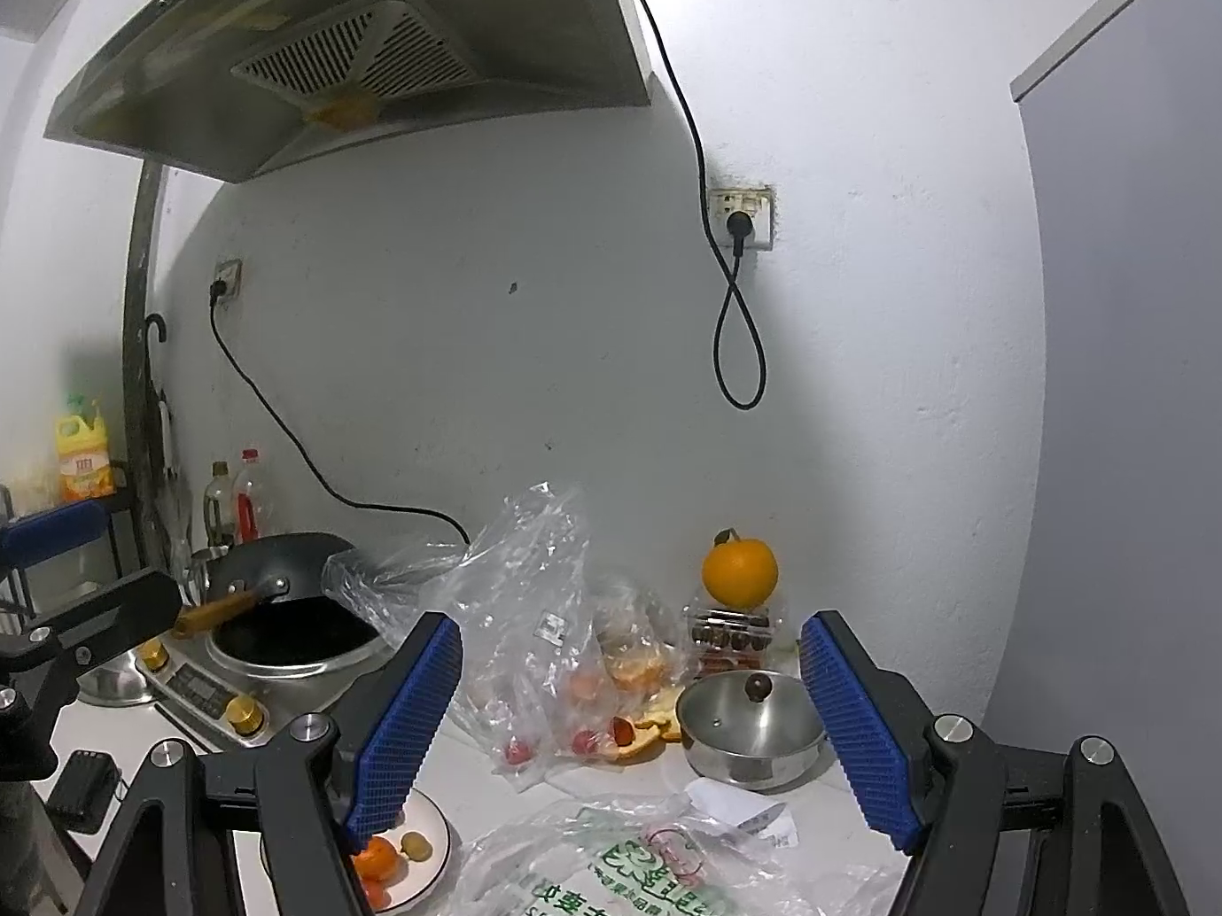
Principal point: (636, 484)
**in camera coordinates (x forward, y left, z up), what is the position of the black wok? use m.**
0.601, 0.443, -0.183

